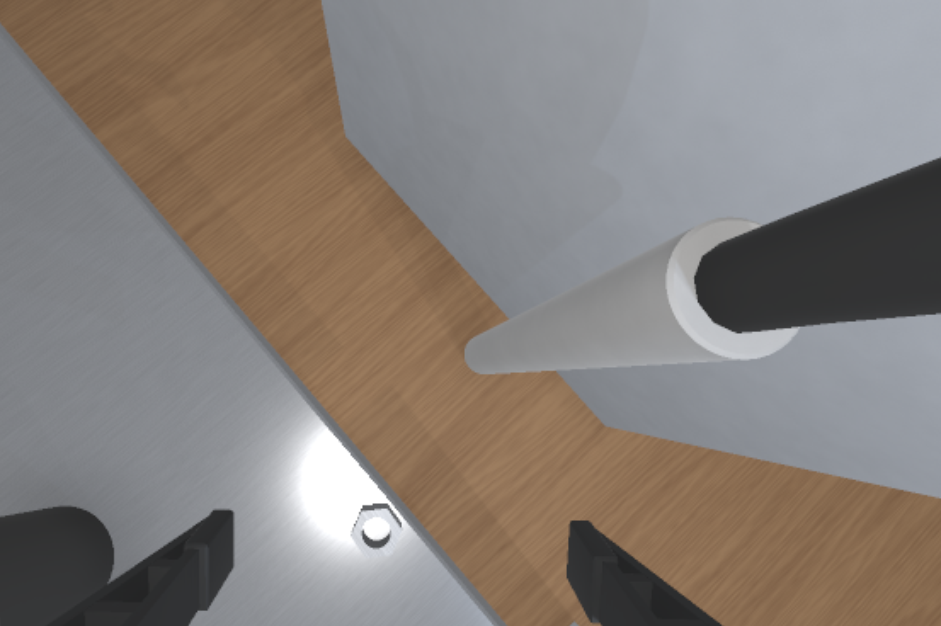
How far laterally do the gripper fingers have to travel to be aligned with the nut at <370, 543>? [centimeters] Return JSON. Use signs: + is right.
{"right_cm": -2.0}
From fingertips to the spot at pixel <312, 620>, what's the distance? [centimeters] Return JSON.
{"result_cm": 18.2}
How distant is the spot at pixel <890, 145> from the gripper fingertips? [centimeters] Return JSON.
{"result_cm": 34.5}
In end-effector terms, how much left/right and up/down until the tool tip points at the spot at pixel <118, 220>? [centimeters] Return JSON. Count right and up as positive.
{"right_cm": -18.3, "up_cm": 11.3}
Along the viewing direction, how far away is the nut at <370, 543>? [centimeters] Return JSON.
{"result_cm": 26.6}
